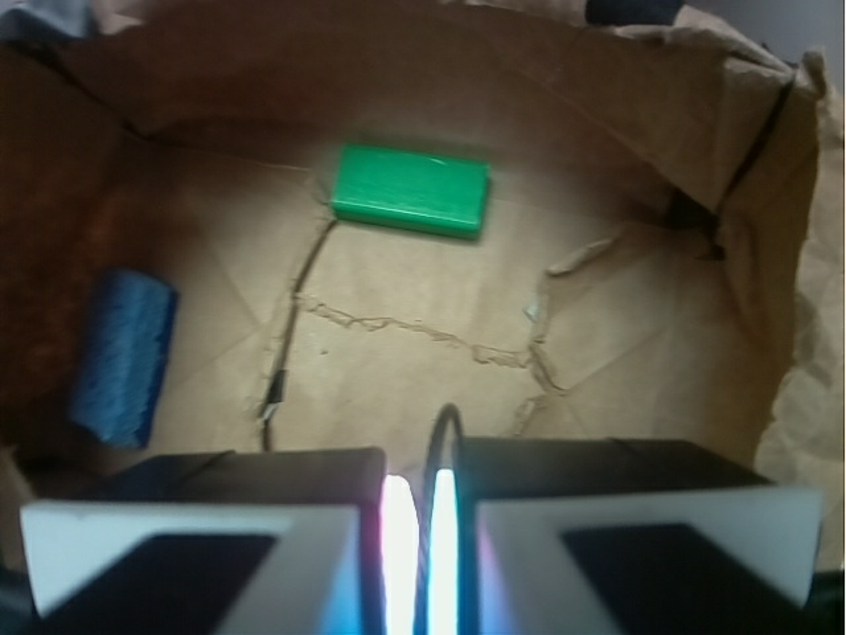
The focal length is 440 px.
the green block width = 31 mm.
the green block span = 60 mm.
